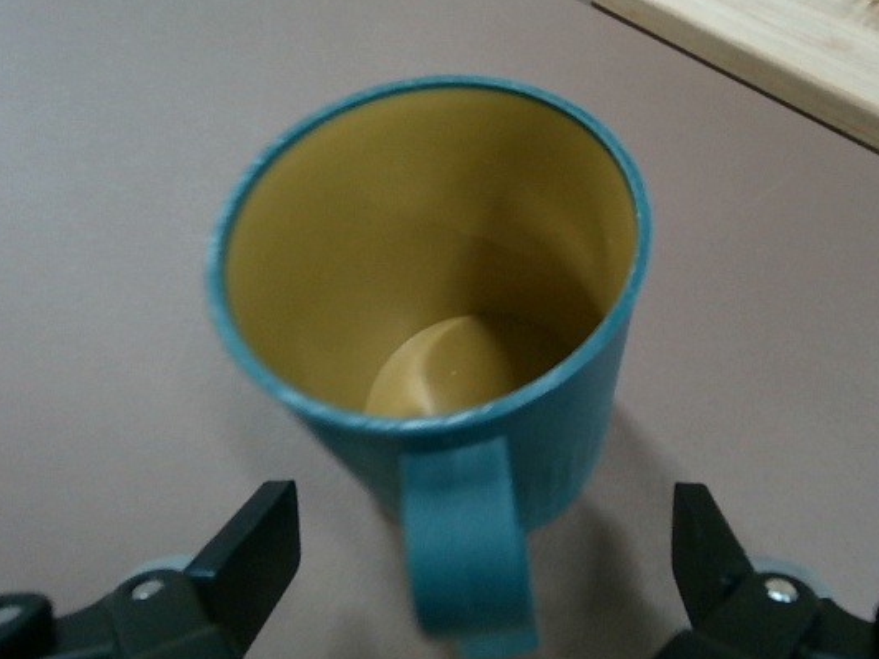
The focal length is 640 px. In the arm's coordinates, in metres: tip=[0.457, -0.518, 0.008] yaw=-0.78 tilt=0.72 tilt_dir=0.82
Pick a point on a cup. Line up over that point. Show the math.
Cup: pixel (427, 258)
Going straight down, the gripper lands at: (485, 519)
Offset right in the image ≈ -0.015 m
Offset up in the image ≈ 0.068 m
Image right, in the arm's axes = (cos(yaw), sin(yaw)) = (cos(-0.78), sin(-0.78)) = (0.711, -0.703)
Image up, in the arm's axes = (-sin(yaw), cos(yaw)) = (0.703, 0.711)
Move = offset right × image right + offset up × image up = -0.015 × (0.711, -0.703) + 0.068 × (0.703, 0.711) = (0.037, 0.059) m
Goal = tip + move = (0.457, -0.518) + (0.037, 0.059) = (0.494, -0.459) m
Length of the move = √(0.037² + 0.059²) = 0.070 m
Lined up to begin with (within 0.02 m)? 0.070 ≥ 0.02, so no
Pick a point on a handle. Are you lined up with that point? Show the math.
Handle: pixel (466, 555)
Going straight down, the gripper lands at: (485, 519)
Offset right in the image ≈ 0.004 m
Offset up in the image ≈ -0.023 m
Image right, in the arm's axes = (cos(yaw), sin(yaw)) = (cos(-0.78), sin(-0.78)) = (0.711, -0.703)
Image up, in the arm's axes = (-sin(yaw), cos(yaw)) = (0.703, 0.711)
Move = offset right × image right + offset up × image up = 0.004 × (0.711, -0.703) + (-0.023) × (0.703, 0.711) = (-0.013, -0.019) m
Goal = tip + move = (0.457, -0.518) + (-0.013, -0.019) = (0.444, -0.537) m
Length of the move = √((-0.013)² + (-0.019)²) = 0.023 m
Lined up (within 0.02 m)? 0.023 ≥ 0.02, so no
